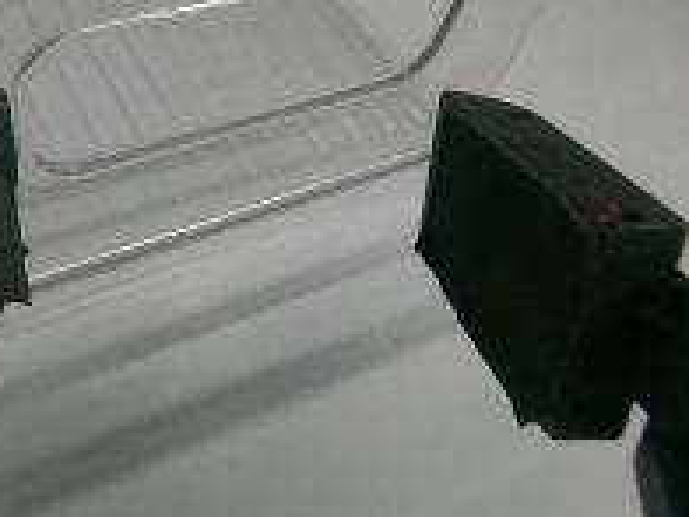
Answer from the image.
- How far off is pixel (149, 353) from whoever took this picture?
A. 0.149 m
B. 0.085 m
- A. 0.149 m
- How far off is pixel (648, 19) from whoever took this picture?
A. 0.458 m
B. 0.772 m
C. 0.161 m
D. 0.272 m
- D. 0.272 m
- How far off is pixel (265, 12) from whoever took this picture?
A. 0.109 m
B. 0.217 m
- B. 0.217 m
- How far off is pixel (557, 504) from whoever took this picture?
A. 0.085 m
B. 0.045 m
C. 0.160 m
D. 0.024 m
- C. 0.160 m
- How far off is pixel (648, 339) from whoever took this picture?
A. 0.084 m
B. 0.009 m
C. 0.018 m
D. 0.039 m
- A. 0.084 m
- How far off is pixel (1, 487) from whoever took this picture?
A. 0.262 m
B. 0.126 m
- B. 0.126 m
